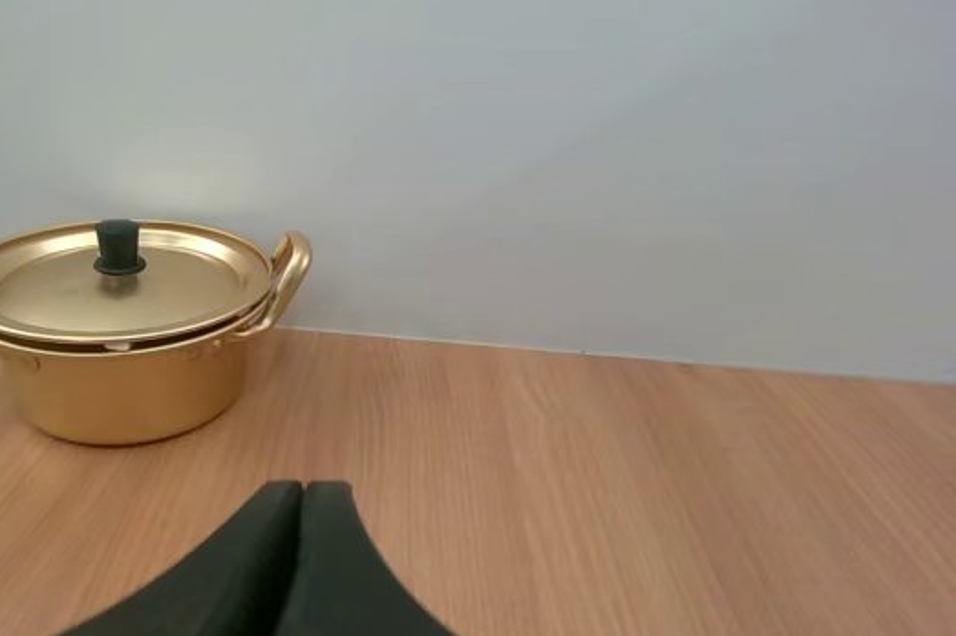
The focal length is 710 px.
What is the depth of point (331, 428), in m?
0.406
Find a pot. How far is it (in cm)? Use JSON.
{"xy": [121, 324], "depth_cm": 34.6}
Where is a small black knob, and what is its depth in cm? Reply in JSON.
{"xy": [121, 258], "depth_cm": 38.9}
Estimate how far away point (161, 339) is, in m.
0.347
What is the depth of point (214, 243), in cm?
44.0
